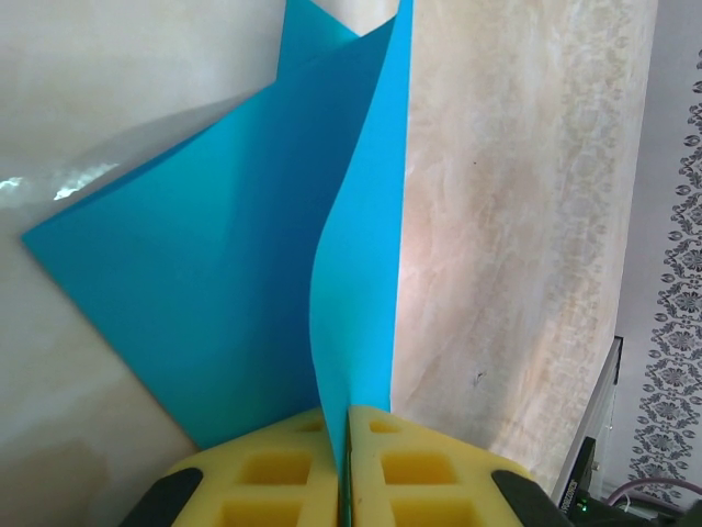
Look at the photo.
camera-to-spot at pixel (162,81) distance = 5.9 centimeters.
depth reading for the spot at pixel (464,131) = 13.3 centimeters.
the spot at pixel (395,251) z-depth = 9.8 centimeters.
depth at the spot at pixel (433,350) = 13.9 centimeters.
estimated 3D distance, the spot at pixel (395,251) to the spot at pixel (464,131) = 5.8 centimeters.
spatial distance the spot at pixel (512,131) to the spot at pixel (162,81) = 14.2 centimeters.
